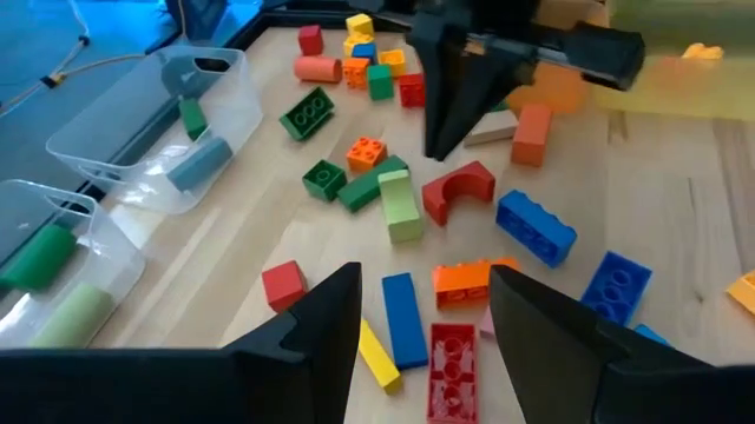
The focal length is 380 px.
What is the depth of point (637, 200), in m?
0.341
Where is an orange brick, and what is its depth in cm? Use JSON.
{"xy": [464, 279], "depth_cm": 28.4}
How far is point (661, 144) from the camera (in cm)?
37.6
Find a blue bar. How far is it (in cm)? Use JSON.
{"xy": [402, 318], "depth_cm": 29.1}
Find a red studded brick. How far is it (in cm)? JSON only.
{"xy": [450, 368], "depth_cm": 25.8}
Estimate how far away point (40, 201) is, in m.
0.374
